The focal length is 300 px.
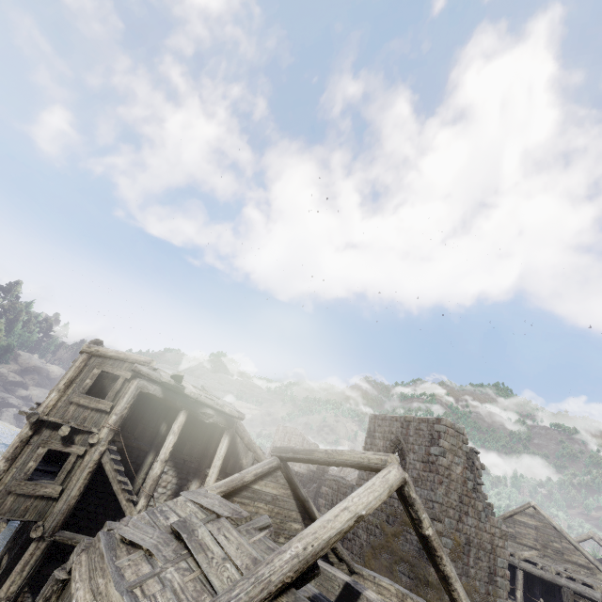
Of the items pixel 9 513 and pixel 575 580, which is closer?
pixel 9 513

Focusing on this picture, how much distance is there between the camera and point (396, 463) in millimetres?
7090

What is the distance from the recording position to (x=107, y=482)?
40.6ft

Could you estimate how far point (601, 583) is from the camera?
18.1 metres

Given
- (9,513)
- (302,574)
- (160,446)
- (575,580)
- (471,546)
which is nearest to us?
(302,574)

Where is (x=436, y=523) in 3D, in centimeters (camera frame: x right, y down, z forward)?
(644, 1054, 1426)

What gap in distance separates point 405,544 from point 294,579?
544 inches

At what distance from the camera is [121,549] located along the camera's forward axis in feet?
19.5

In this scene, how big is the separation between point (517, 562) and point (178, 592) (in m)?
26.3

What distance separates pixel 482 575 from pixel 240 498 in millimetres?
14318

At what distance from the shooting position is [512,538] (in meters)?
23.2

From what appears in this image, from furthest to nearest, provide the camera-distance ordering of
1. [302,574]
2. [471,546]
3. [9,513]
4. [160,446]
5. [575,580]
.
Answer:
1. [575,580]
2. [471,546]
3. [160,446]
4. [9,513]
5. [302,574]

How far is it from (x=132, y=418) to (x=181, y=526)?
8.98 meters

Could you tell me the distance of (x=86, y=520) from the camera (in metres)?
11.7

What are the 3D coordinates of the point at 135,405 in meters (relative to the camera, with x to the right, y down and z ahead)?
(-7.45, 4.73, 13.58)

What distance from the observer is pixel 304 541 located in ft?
15.9

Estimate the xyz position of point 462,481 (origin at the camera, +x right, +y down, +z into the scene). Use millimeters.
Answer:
(8525, 9519, 15906)

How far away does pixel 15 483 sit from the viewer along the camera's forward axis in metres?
9.41

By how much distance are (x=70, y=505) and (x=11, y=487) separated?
1761mm

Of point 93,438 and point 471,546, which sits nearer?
point 93,438

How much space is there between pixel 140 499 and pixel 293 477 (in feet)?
19.1

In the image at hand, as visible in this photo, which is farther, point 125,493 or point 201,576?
point 125,493

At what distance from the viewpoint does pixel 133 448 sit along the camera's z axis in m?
13.1
